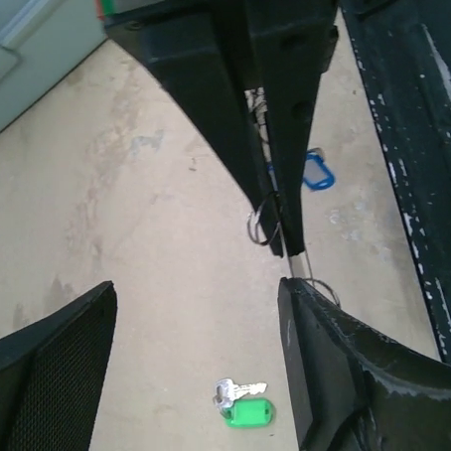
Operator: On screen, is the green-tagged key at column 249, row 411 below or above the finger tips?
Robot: Below.
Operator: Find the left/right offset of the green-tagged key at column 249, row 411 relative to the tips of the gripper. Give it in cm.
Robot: 2.8 cm right.
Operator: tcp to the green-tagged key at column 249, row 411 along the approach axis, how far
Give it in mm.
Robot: 37 mm.
